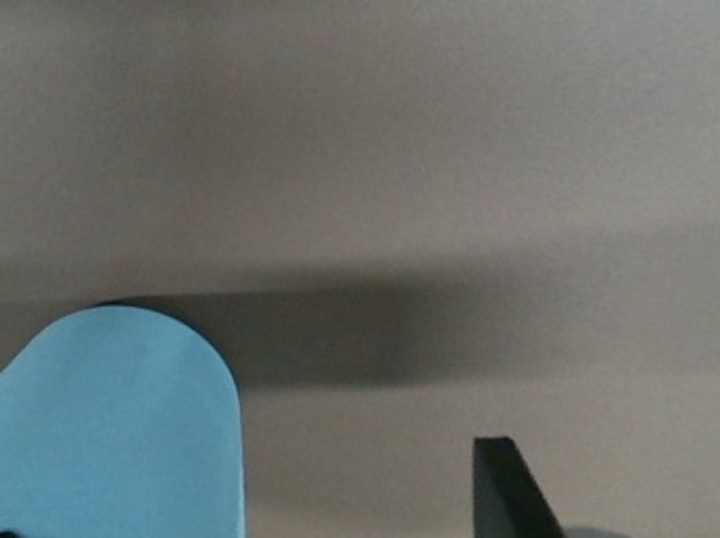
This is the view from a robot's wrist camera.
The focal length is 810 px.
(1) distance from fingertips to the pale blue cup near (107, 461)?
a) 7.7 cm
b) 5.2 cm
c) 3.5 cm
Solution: c
